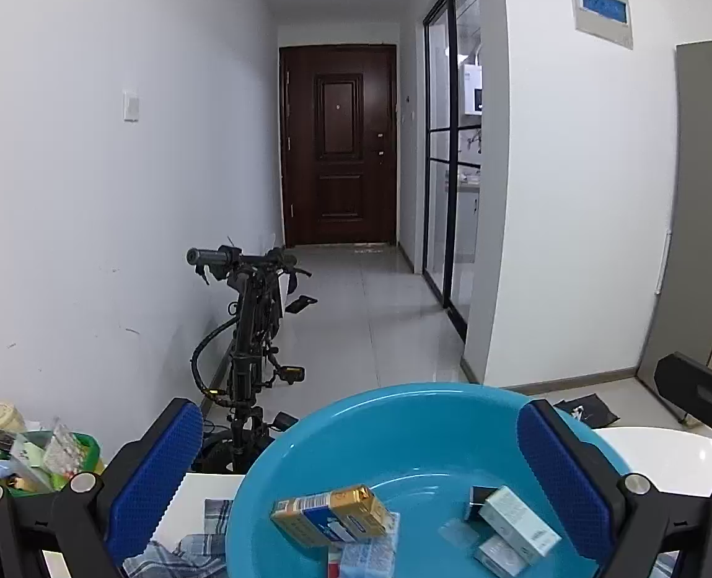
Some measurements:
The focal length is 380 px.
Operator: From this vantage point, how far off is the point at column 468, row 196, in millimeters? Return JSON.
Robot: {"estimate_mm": 2277}
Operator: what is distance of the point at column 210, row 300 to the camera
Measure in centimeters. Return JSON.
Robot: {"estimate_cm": 172.6}
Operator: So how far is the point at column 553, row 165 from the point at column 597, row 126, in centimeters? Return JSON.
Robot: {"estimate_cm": 27.7}
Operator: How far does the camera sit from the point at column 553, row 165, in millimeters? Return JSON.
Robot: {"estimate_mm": 1250}
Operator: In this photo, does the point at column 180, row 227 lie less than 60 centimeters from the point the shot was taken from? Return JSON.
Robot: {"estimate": false}
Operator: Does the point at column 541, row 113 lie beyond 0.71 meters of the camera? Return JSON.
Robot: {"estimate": true}
